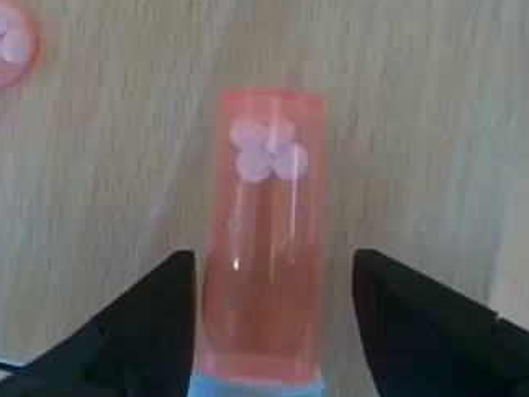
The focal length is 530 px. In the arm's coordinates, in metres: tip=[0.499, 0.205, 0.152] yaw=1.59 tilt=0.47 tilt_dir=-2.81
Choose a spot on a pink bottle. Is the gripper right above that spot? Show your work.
Pink bottle: pixel (262, 233)
Going straight down, the gripper lands at: (278, 274)
Error right in the picture ≈ -0.003 m
Error up in the picture ≈ 0.008 m
Picture right, in the arm's axes = (cos(yaw), sin(yaw)) = (cos(1.59), sin(1.59)) = (-0.019, 1.000)
Picture up, in the arm's axes = (-sin(yaw), cos(yaw)) = (-1.000, -0.019)
Move = error right * picture right + error up * picture up = -0.003 * (-0.019, 1.000) + 0.008 * (-1.000, -0.019) = (-0.008, -0.003) m
Goal = tip + move = (0.499, 0.205) + (-0.008, -0.003) = (0.491, 0.202) m
Length of the move = sqrt((-0.008)^2 + (-0.003)^2) = 0.009 m
Lined up (within 0.02 m)? 0.009 < 0.02, so yes
